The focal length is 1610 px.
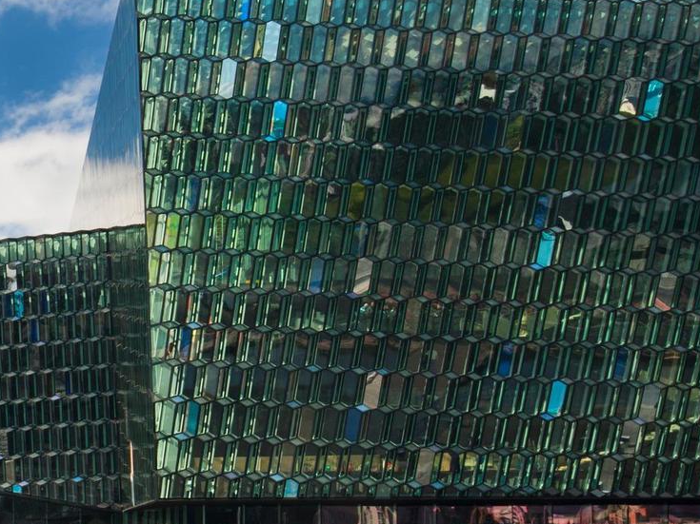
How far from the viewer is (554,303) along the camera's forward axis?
7080 centimetres

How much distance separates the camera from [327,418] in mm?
68170

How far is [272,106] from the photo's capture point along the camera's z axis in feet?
220

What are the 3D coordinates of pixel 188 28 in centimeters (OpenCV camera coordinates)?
(-668, -968, 6625)

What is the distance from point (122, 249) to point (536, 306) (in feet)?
66.0

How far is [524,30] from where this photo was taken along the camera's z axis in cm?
6994

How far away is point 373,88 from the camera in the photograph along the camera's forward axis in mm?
68113

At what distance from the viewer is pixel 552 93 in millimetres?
70173

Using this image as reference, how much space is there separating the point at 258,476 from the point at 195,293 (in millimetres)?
8129

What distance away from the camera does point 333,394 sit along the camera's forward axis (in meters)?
68.3

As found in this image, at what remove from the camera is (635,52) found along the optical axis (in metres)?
71.3

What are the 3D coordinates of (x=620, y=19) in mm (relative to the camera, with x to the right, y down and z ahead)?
(11653, -10527, 71198)

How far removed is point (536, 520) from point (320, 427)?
13.0 m

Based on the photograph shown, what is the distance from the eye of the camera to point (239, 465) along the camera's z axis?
220 ft

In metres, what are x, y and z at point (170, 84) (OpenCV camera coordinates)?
(-7.42, -7.35, 66.11)

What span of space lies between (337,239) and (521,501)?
15.7 metres

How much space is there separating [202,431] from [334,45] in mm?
17058

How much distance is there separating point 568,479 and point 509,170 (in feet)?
45.3
